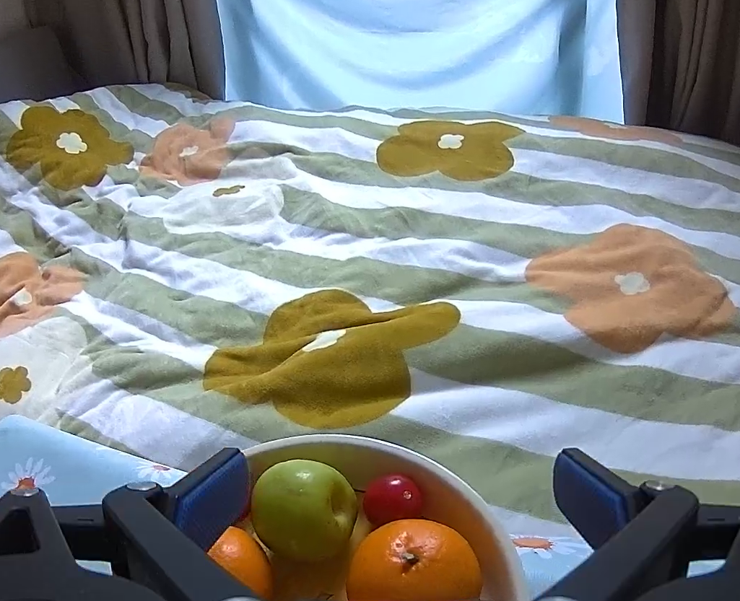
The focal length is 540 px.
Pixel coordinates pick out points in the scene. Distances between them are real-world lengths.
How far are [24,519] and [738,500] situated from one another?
1.809 feet

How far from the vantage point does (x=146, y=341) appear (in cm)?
71.4

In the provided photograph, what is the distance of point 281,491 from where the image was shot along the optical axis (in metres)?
0.25

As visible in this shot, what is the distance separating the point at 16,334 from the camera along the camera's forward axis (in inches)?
28.54

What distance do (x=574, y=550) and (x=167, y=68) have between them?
1609mm

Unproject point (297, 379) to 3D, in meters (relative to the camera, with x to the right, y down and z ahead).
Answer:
(-0.083, 0.088, 0.602)

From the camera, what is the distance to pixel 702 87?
1.03 m

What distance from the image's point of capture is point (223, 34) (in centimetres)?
146.3

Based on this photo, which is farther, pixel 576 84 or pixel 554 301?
pixel 576 84

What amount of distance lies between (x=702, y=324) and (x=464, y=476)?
373 millimetres

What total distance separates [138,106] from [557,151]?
1.08m

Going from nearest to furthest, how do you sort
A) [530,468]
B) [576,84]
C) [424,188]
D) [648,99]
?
[530,468]
[424,188]
[648,99]
[576,84]

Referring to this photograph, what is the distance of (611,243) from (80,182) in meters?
1.05

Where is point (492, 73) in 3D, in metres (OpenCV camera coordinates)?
(0.322, -0.614, 1.336)

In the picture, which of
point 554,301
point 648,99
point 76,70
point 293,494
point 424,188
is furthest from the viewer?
point 76,70

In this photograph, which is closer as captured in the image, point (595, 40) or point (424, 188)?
point (424, 188)

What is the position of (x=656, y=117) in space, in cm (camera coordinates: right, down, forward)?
(71.9, -47.7, 117.4)

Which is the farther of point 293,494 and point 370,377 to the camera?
point 370,377

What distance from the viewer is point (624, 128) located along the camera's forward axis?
1.04m

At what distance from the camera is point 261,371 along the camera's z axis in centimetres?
64.3

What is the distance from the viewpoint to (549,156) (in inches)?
36.65

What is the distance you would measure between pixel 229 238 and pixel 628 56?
1015mm

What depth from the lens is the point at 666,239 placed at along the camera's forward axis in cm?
72.6
